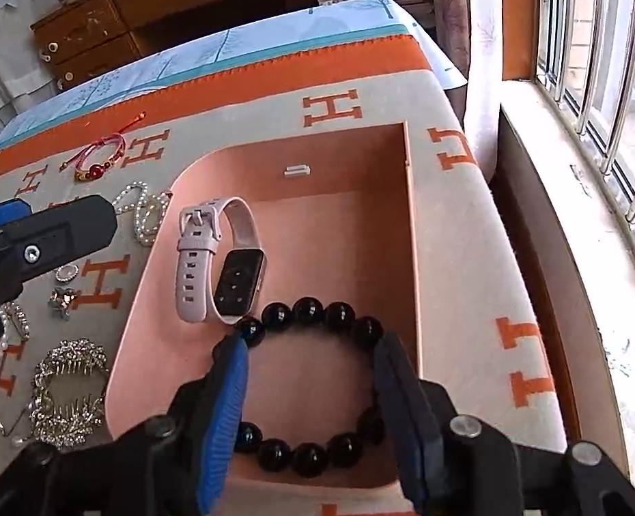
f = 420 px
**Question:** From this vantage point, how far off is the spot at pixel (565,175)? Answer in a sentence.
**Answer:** The spot at pixel (565,175) has a depth from the camera of 26.1in.

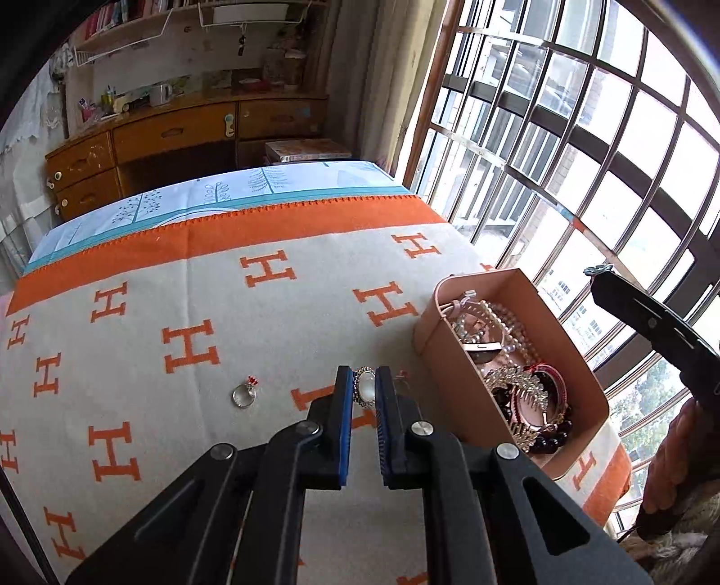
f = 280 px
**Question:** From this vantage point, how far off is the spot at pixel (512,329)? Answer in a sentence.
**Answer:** The spot at pixel (512,329) has a depth from the camera of 9.4in.

